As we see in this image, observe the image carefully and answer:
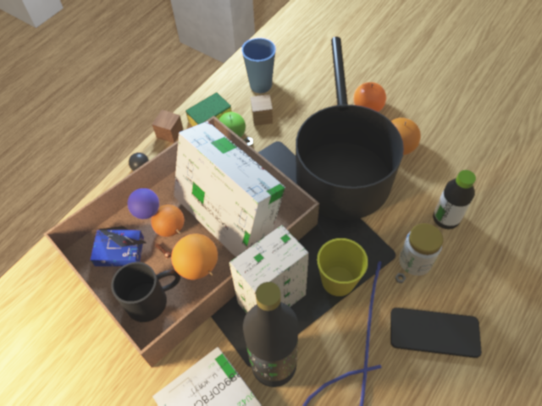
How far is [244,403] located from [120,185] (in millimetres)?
463

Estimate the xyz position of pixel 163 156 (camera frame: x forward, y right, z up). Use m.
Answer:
(1.022, -0.214, 0.092)

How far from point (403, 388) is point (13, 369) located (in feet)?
2.135

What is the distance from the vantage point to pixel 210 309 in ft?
2.912

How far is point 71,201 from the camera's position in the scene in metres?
1.871

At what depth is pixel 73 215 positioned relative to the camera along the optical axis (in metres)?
0.943

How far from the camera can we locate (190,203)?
98.7cm

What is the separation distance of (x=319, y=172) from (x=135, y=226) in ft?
1.271

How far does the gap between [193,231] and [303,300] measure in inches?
9.96

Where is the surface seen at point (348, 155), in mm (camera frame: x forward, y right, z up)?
(1088, 163, 101)

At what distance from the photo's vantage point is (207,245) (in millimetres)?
866

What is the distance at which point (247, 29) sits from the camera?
212.3 cm

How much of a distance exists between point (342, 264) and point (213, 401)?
32.6 cm

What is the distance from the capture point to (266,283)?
0.615 metres

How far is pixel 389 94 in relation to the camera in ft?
3.890

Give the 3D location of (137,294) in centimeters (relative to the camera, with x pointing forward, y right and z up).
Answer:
(92.8, -24.0, -16.6)

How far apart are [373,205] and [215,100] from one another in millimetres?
425

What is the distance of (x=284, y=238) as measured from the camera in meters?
0.801
